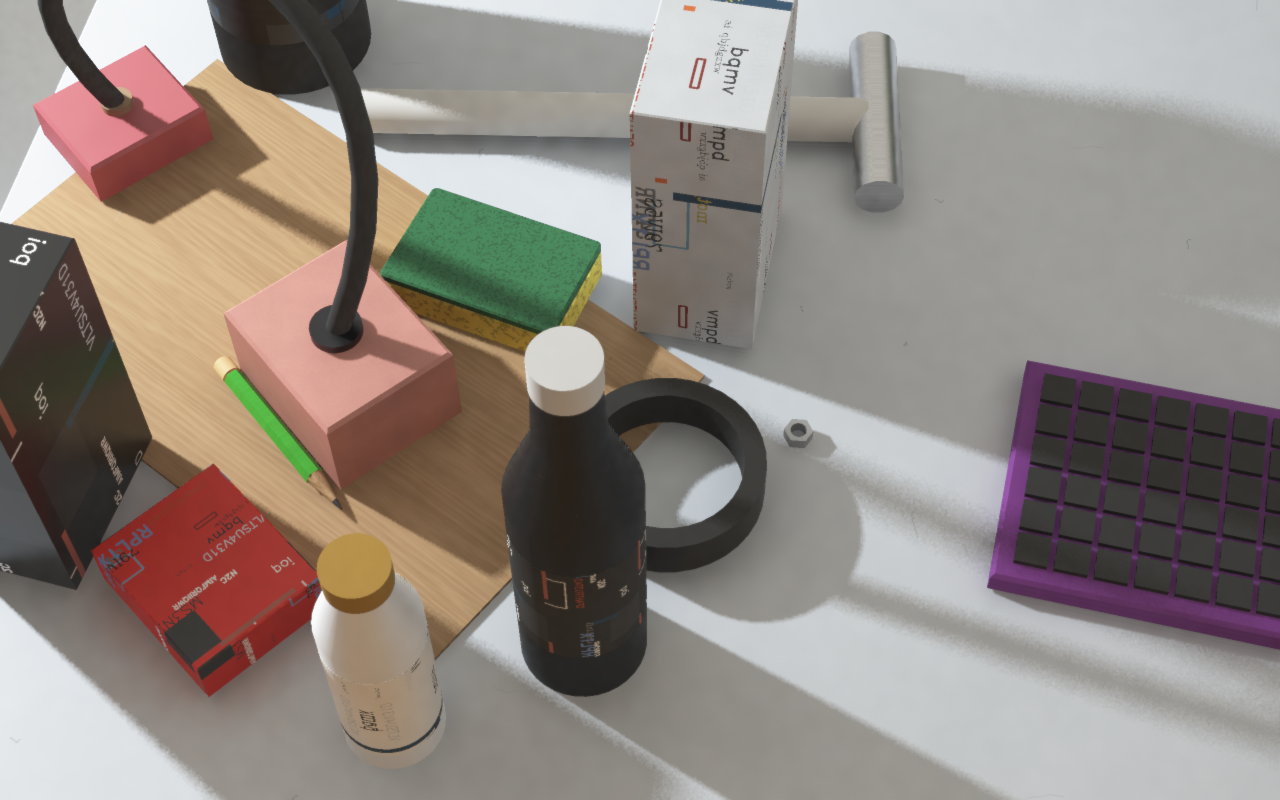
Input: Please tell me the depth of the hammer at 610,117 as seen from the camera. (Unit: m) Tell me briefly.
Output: It's 1.097 m away.
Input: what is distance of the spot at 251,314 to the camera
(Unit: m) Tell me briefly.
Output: Roughly 0.980 m.
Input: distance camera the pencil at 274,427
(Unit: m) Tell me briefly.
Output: That's 0.996 m.
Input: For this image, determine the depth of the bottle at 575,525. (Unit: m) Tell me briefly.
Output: 0.803 m or so.
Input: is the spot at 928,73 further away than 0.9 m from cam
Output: yep
